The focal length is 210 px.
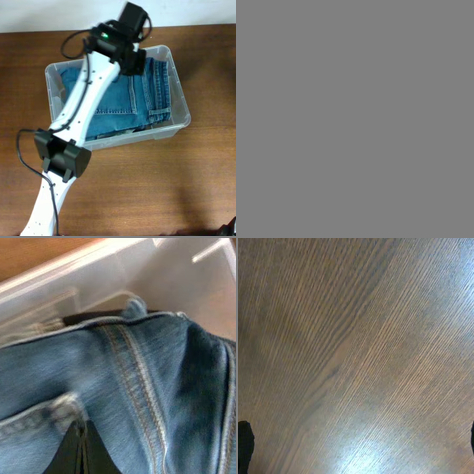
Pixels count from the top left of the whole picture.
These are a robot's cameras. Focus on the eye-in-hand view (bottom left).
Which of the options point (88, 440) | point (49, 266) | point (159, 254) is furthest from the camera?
point (159, 254)

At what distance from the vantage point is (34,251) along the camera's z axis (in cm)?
24.6

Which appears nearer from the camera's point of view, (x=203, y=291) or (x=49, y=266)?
(x=49, y=266)

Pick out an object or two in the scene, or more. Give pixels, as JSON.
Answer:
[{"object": "jeans", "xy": [149, 389]}]

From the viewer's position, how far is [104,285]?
0.269 meters

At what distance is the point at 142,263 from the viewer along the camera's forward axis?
0.281 meters

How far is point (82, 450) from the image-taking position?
0.067 m

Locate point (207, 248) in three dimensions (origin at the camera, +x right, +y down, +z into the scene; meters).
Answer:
(0.117, -0.144, 0.303)

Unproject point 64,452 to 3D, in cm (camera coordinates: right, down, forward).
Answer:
(-1.7, 3.0, 6.4)

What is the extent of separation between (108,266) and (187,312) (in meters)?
0.119

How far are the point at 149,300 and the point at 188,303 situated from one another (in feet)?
0.172

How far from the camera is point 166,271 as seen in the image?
0.290 metres

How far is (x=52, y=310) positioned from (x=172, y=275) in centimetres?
16.2

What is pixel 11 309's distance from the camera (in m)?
0.240

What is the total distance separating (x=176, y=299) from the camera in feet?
0.963

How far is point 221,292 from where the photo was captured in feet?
1.009

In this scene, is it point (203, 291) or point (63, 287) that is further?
point (203, 291)
